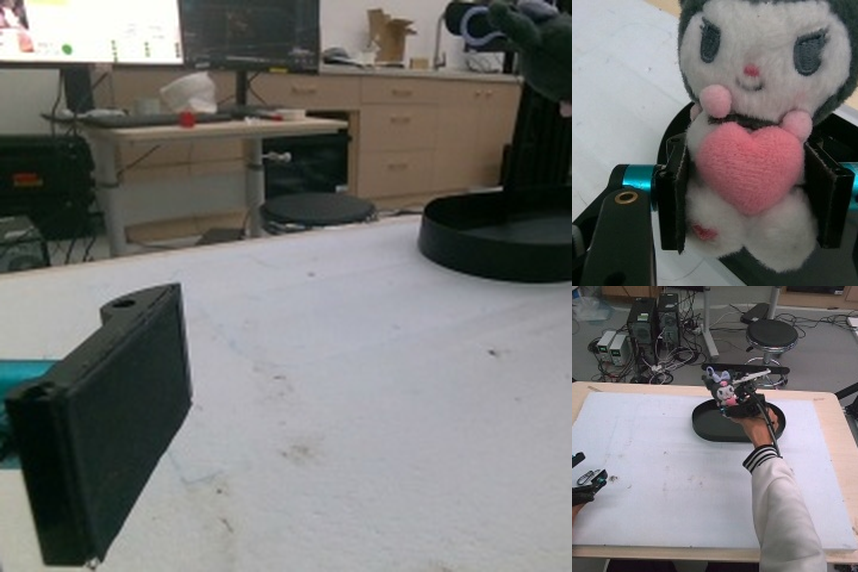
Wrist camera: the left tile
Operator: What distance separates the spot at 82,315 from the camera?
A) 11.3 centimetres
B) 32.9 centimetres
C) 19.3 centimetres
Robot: B
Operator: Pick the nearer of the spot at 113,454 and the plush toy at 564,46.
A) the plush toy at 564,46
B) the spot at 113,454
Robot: B
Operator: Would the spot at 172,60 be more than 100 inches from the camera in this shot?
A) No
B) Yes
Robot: A
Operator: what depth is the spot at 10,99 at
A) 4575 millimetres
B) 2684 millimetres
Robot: B
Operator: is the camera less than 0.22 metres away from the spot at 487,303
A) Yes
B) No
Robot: B
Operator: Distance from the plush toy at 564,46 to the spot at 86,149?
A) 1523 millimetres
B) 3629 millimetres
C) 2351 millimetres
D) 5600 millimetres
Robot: C
